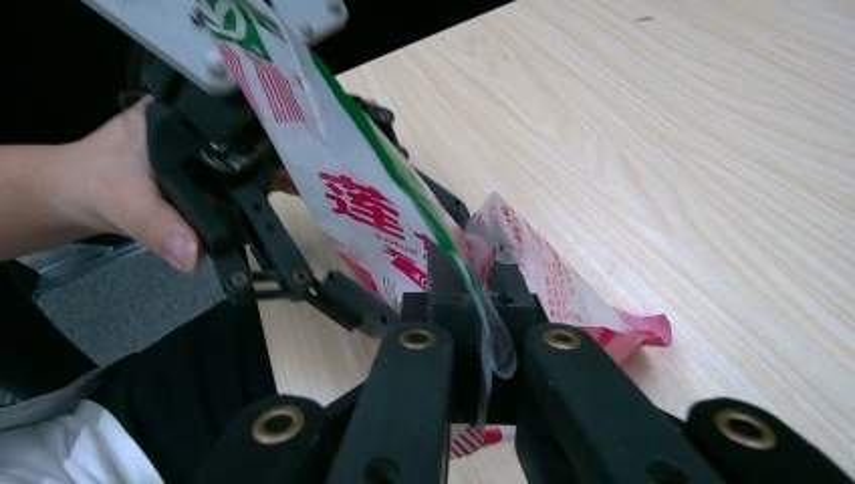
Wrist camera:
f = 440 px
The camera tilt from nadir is 38 degrees.
